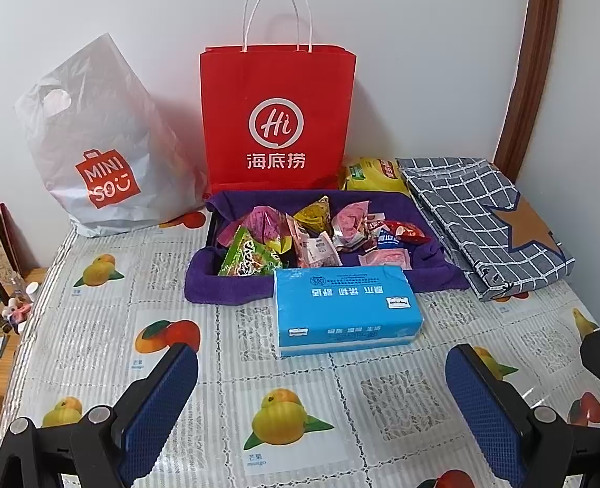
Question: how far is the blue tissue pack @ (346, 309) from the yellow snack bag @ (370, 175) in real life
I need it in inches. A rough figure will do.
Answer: That's roughly 14 in.

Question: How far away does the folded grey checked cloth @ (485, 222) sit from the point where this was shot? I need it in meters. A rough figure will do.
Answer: I'd say 0.53 m.

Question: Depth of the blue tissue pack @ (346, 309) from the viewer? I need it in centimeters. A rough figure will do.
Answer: Its depth is about 33 cm.

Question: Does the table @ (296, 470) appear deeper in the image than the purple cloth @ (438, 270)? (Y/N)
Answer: N

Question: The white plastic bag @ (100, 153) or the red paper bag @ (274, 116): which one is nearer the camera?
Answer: That would be the white plastic bag.

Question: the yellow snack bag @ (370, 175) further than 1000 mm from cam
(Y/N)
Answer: N

